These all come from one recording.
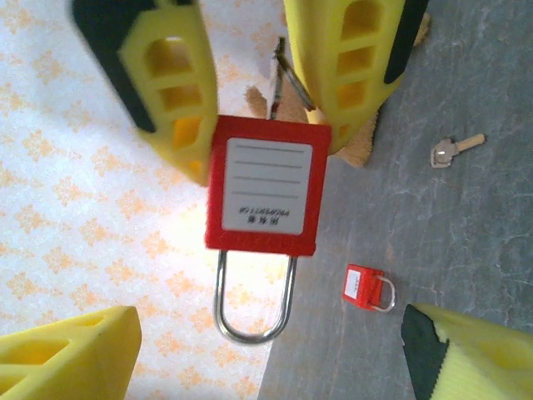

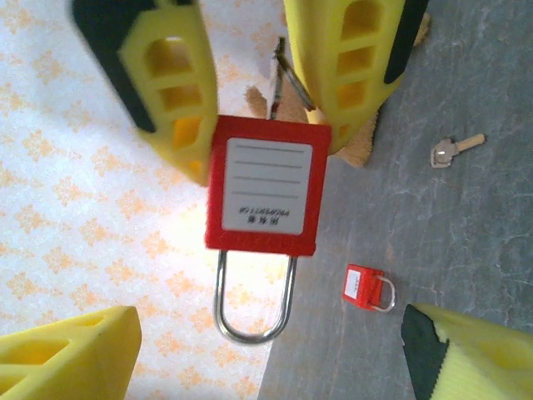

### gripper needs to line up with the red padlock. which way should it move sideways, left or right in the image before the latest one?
right

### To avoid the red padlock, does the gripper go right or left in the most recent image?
left

